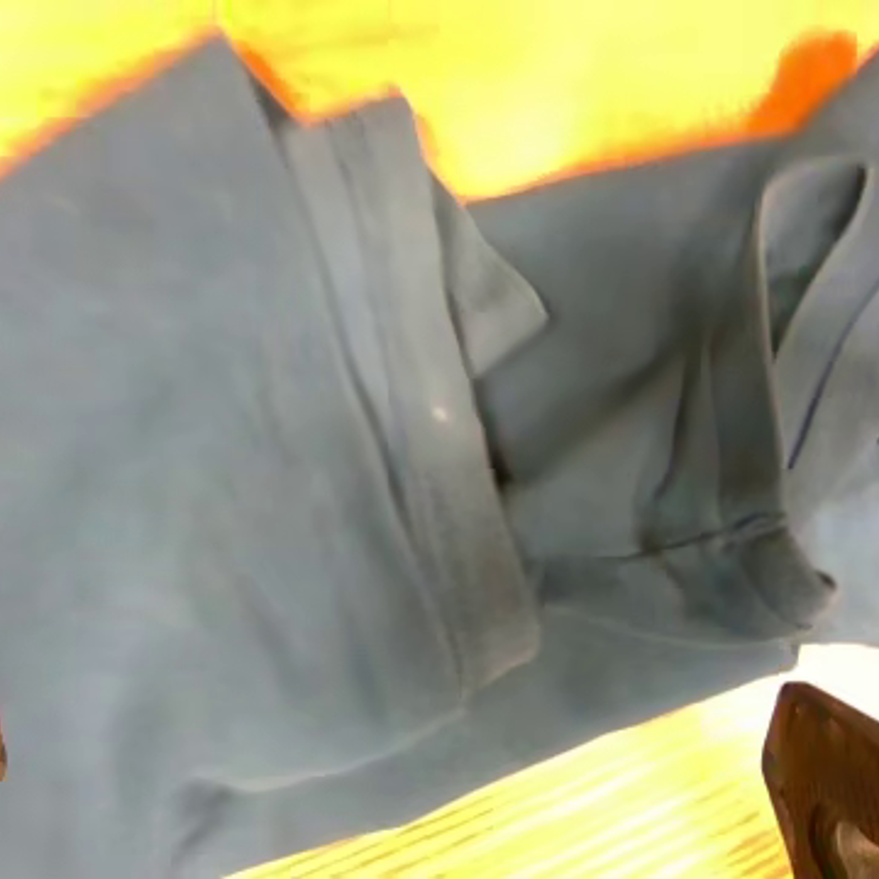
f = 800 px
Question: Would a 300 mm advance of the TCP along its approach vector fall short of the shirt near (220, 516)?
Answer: No.

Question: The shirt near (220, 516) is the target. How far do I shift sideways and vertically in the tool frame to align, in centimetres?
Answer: 5.0 cm left, 5.2 cm down.

